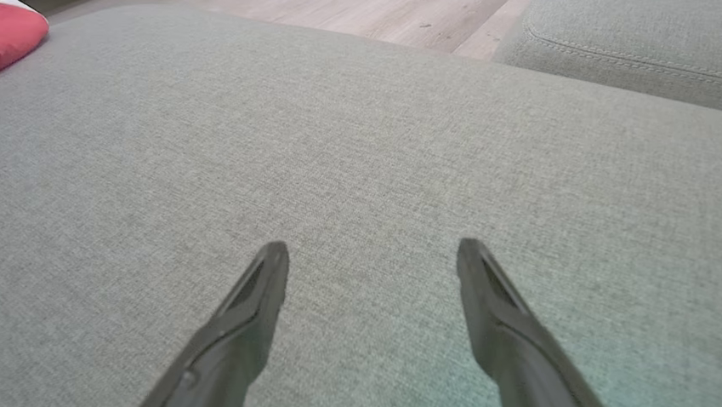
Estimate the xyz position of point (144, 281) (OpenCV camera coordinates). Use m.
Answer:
(-0.080, 0.029, 0.154)

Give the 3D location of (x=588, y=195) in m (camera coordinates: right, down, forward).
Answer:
(0.092, -0.003, 0.168)

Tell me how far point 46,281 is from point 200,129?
0.103 meters

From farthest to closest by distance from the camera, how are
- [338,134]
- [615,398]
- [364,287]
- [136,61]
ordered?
[136,61]
[338,134]
[364,287]
[615,398]

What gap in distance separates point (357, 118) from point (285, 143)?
0.136 feet

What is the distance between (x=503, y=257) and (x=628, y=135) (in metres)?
0.113

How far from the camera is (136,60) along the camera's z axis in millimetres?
314

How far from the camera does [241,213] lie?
0.175 meters

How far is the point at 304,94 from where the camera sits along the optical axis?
251 mm

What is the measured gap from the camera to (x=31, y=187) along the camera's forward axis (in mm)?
204

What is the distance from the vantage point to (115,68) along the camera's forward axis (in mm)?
304

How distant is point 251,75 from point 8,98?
170 mm

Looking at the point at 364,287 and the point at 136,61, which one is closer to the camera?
the point at 364,287

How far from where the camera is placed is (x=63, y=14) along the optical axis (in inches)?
63.20

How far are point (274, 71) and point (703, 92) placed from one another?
0.349m

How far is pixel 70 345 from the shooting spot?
138 mm

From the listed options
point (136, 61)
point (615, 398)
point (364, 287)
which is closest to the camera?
point (615, 398)

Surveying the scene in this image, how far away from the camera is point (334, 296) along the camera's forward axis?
141mm

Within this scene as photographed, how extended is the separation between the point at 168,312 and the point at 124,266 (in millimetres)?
33

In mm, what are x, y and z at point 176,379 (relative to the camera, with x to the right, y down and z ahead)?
(-30, 28, 66)

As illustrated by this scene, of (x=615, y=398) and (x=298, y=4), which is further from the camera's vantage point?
(x=298, y=4)

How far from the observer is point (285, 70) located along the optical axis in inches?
11.02

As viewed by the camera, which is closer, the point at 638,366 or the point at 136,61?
the point at 638,366
